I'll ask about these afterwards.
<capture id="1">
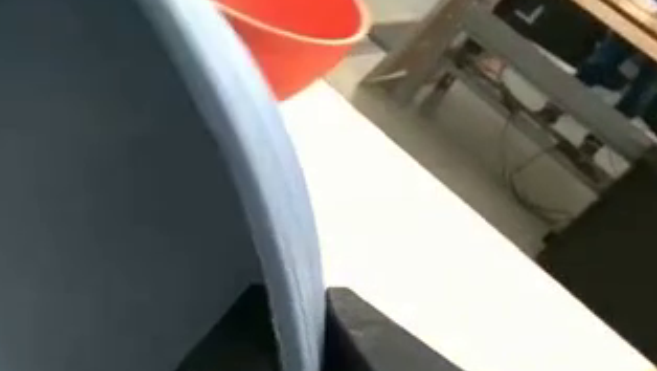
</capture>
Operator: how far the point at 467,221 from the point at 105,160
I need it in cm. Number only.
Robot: 32.3
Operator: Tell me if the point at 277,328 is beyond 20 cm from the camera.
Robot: no
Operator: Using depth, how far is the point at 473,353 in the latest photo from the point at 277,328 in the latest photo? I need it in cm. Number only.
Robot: 26.7
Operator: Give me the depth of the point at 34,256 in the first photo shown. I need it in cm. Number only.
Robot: 13.8
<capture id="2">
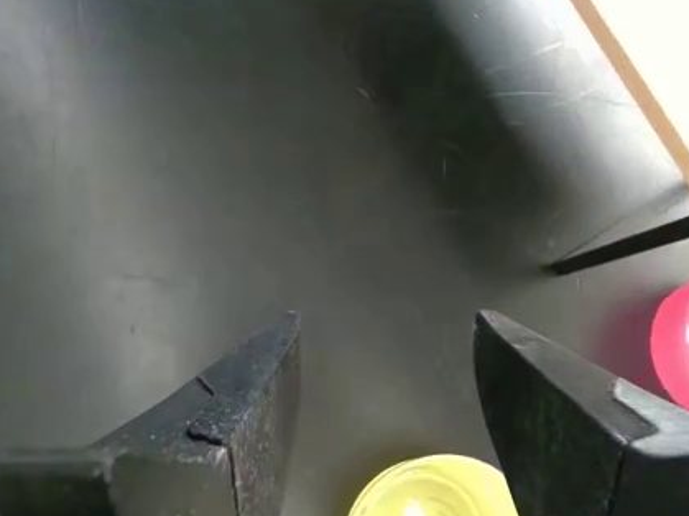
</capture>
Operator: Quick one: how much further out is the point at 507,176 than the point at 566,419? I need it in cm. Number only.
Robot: 32.4
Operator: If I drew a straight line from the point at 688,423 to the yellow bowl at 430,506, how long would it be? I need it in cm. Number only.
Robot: 30.3
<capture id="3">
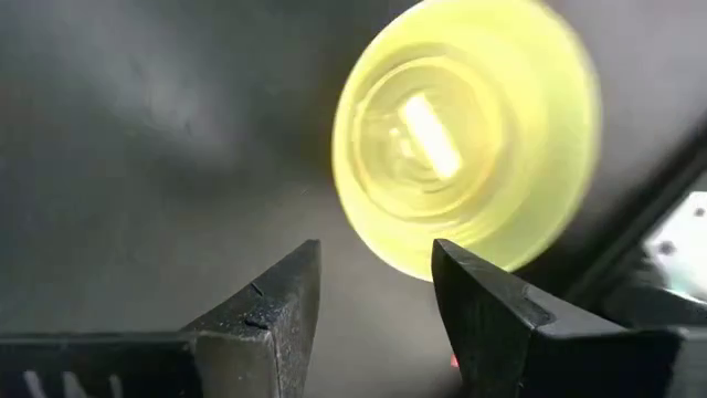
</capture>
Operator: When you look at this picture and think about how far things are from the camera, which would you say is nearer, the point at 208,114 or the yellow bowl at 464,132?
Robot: point at 208,114
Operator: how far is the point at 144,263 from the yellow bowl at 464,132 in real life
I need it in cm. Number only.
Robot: 17.1
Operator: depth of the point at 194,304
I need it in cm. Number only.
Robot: 17.6
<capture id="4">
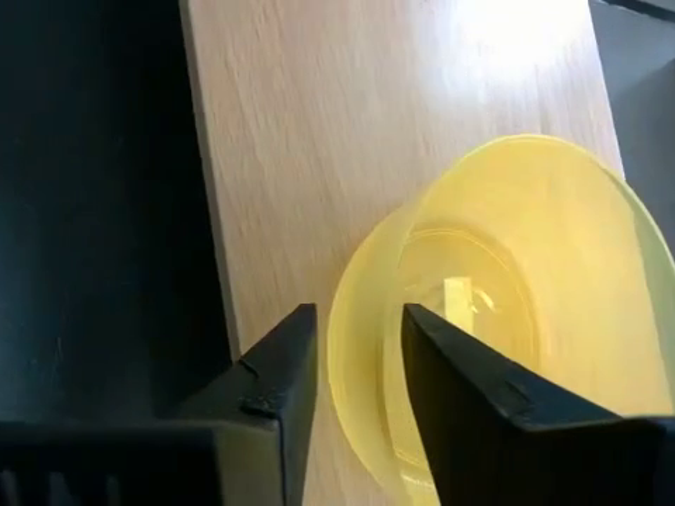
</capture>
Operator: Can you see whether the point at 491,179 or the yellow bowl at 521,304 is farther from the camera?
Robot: yellow bowl at 521,304
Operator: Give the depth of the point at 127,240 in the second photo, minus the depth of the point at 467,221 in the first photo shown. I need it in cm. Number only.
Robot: -8.6
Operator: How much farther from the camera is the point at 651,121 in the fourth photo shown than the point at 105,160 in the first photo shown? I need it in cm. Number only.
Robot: 220.9
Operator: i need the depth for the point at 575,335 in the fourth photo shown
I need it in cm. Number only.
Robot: 17.2
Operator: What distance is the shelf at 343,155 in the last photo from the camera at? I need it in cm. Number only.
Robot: 15.4
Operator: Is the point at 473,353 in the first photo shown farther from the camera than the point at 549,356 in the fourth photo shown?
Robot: yes
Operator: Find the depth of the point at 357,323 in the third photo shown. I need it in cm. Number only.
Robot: 20.0
